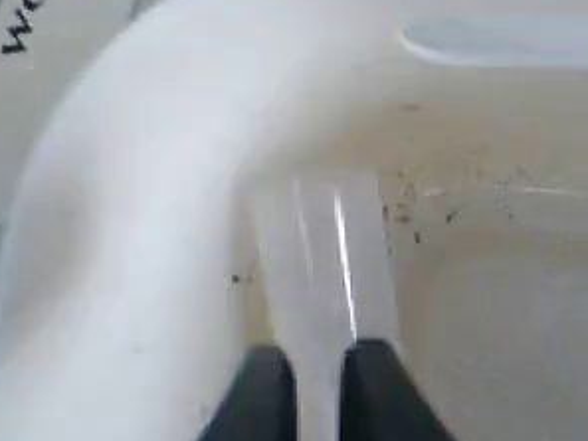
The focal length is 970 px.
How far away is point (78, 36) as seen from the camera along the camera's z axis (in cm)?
28.8

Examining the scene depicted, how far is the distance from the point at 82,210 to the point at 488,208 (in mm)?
134

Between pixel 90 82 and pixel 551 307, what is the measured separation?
15.4cm

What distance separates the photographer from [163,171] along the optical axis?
7.10 inches

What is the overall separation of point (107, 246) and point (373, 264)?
111 mm

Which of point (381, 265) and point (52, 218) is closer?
point (52, 218)

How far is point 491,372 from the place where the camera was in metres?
0.26

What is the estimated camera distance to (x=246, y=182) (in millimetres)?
216

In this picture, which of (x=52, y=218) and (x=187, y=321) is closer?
(x=52, y=218)

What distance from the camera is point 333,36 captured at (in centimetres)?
16.8

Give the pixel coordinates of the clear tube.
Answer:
[323,246]

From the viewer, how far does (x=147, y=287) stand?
0.19 m

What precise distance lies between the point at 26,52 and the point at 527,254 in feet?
0.48

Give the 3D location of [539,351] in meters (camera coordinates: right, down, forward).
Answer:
(0.065, 0.034, 0.259)

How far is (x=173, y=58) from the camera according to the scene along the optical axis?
157 mm

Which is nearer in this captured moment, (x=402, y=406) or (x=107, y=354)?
(x=402, y=406)

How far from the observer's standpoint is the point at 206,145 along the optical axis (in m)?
0.19

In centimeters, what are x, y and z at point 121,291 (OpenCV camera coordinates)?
(-3.2, 1.3, 18.4)
